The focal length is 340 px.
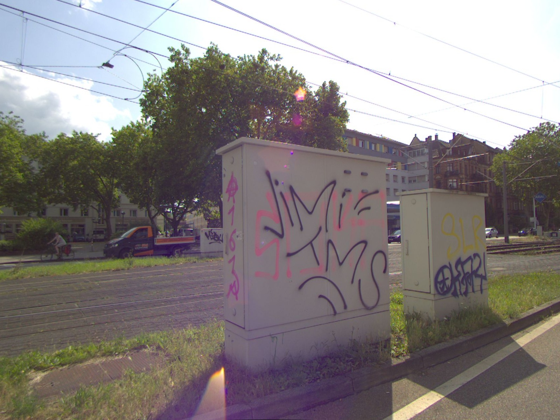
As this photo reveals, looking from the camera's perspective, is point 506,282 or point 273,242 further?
point 506,282

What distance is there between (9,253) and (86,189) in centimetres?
3239

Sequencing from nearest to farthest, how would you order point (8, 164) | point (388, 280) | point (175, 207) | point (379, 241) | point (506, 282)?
point (379, 241)
point (506, 282)
point (388, 280)
point (8, 164)
point (175, 207)

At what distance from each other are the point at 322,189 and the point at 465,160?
8331 centimetres

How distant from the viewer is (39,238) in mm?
24409

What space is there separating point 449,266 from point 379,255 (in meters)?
1.59

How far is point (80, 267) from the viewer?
11.8 m

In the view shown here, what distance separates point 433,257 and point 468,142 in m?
84.8

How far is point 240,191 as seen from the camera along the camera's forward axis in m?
3.17

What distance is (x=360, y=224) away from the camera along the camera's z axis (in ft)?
13.2

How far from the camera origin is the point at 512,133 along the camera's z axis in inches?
2990

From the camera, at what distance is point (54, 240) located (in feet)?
81.6

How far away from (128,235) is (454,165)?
7048 cm

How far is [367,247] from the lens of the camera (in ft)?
13.4

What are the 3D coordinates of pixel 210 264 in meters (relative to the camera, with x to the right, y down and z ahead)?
(-2.66, 2.00, 13.11)

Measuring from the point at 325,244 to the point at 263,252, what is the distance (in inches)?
29.8

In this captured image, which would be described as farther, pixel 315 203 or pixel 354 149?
pixel 354 149

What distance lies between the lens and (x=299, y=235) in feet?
11.6

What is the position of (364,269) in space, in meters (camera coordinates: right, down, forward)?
(0.97, 0.66, 3.98)

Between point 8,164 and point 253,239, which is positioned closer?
point 253,239

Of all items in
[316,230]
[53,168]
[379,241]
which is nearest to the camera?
[316,230]

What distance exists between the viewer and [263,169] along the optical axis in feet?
10.8

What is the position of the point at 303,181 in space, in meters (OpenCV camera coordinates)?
(0.24, -0.29, 3.58)
